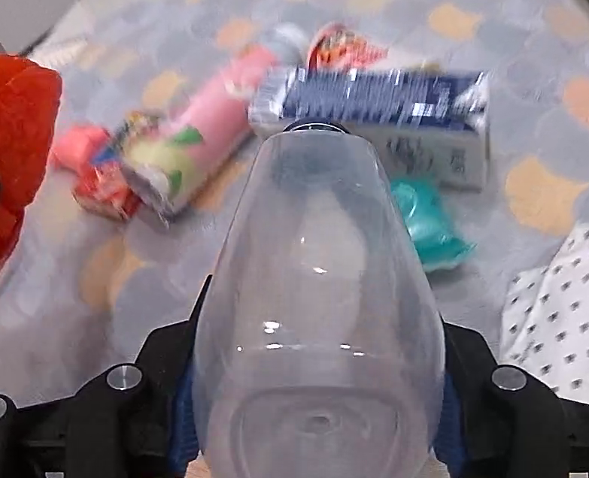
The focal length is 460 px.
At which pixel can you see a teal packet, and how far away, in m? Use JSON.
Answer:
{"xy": [425, 225], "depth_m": 0.211}

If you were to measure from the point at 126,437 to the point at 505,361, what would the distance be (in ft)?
0.521

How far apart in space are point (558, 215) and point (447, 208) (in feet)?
0.203

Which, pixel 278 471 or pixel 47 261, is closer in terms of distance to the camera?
pixel 278 471

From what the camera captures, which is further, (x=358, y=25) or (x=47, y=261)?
(x=358, y=25)

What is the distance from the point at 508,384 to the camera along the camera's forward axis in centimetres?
7.5

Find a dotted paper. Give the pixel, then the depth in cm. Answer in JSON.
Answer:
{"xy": [583, 307], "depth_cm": 16.7}

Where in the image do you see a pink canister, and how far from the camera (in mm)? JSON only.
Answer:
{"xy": [199, 142], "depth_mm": 278}

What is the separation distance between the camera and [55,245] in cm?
31.7

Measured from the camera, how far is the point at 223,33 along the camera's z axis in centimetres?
43.2

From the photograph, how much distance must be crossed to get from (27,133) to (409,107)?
0.593 feet

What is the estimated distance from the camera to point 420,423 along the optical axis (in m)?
0.078

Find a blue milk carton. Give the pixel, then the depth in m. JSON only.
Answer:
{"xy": [380, 112], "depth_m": 0.224}

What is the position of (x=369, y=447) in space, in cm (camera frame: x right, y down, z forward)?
(1.4, 4.0, 8.2)

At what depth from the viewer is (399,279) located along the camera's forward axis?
0.090m

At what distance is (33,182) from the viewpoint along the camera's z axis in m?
0.187

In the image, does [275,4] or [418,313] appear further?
[275,4]

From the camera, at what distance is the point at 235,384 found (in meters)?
0.077

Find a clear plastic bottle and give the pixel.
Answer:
(320, 330)

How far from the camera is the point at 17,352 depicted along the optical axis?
0.265 m

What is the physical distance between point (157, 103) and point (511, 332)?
13.31 inches

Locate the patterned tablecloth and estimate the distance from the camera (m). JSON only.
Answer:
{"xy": [583, 52], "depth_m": 0.282}

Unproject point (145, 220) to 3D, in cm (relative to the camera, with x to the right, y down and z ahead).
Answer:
(-10.1, -1.1, 30.5)
